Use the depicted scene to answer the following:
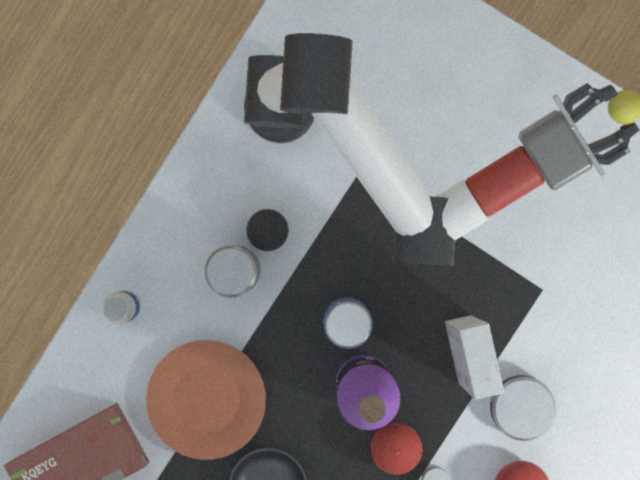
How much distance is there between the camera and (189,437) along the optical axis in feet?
6.048

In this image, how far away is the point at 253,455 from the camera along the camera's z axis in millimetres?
1835

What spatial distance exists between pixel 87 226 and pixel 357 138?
129.0cm

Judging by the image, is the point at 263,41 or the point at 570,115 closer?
the point at 570,115

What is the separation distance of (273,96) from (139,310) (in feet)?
1.391

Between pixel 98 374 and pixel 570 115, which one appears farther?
pixel 98 374

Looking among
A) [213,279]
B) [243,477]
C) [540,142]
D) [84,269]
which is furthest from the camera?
[84,269]

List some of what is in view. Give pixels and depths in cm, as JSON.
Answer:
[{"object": "box", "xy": [474, 356], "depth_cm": 165.9}, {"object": "ball", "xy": [624, 107], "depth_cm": 156.1}]

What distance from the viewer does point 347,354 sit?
185.3 centimetres

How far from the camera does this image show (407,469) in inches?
70.97

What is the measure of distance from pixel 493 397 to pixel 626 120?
1.475 feet

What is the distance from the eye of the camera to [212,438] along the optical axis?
184.5 centimetres

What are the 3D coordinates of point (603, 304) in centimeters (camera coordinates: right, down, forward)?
(38.2, 8.7, 185.4)

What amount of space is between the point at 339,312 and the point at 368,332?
0.045 m

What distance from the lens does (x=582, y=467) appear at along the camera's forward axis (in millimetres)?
1853

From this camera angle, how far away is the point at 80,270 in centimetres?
268.3

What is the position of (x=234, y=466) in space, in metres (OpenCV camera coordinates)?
(-0.115, 0.305, 1.853)

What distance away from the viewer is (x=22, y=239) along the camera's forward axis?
2.683 meters
